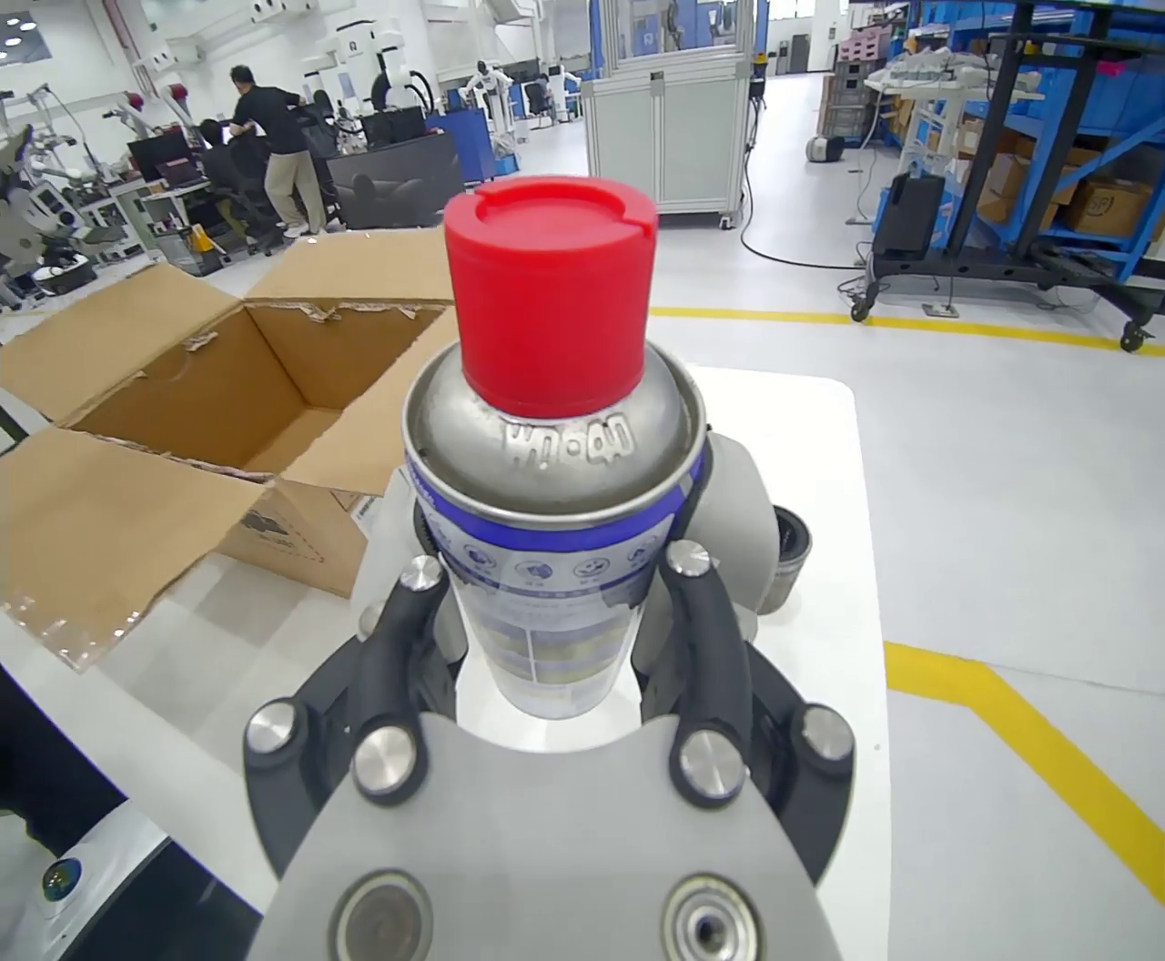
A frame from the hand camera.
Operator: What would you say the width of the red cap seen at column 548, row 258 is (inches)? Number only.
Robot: 1.2
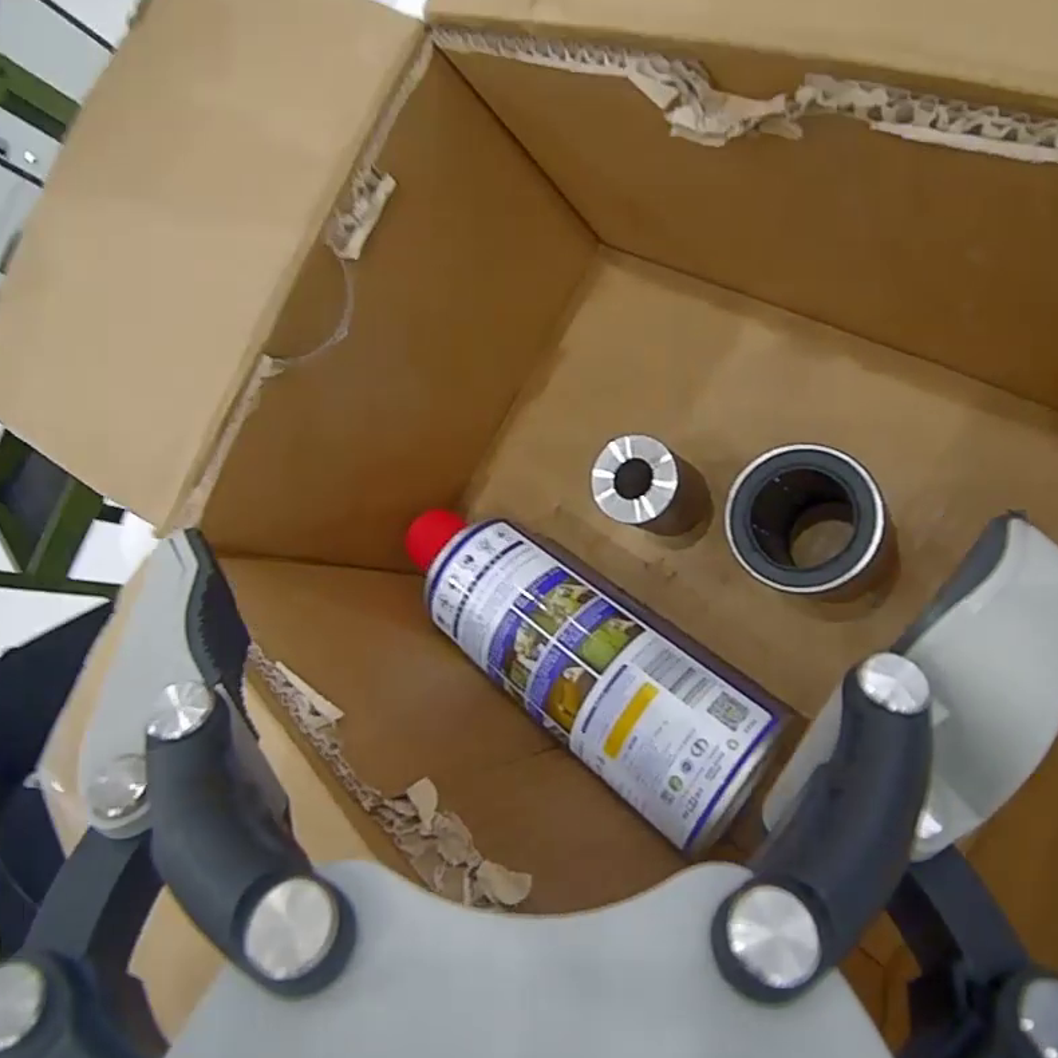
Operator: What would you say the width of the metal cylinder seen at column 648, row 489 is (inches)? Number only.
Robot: 1.4
